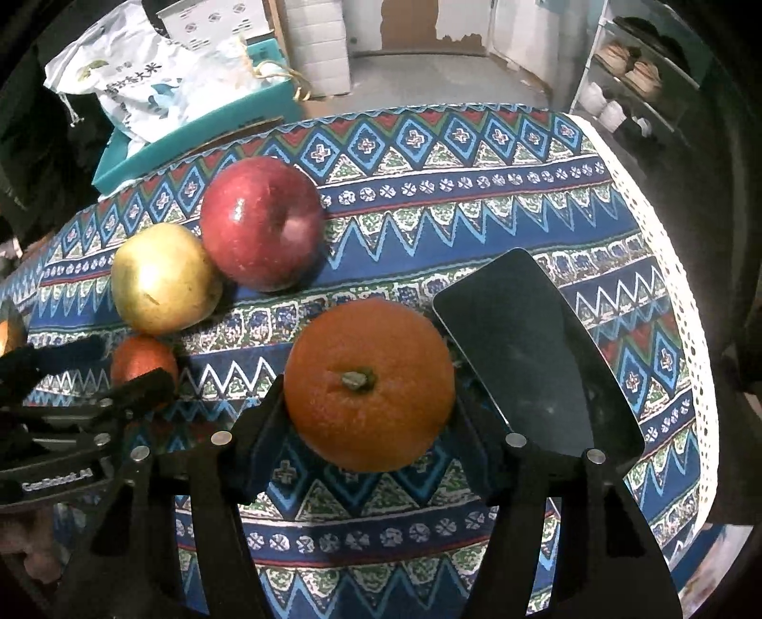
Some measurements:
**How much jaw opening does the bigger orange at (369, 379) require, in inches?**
2.2 inches.

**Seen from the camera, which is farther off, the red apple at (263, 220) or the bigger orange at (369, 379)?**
The red apple.

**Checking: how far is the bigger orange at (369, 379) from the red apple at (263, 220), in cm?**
8.7 centimeters.

